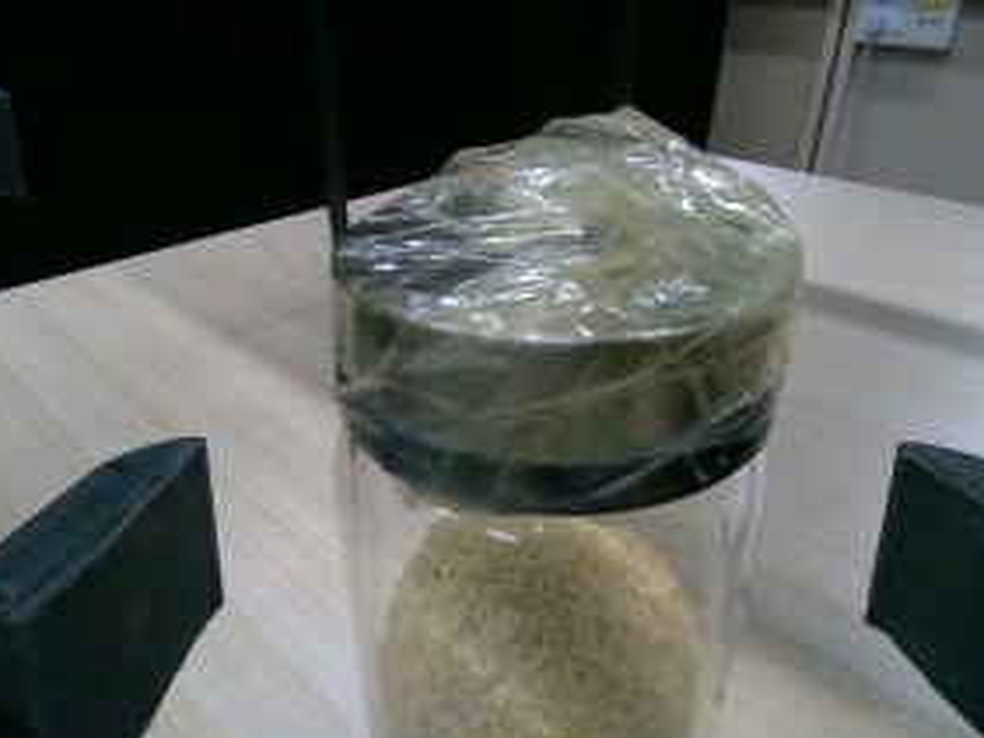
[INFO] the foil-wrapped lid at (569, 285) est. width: 4.8 cm
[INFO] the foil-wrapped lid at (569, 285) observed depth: 7.4 cm
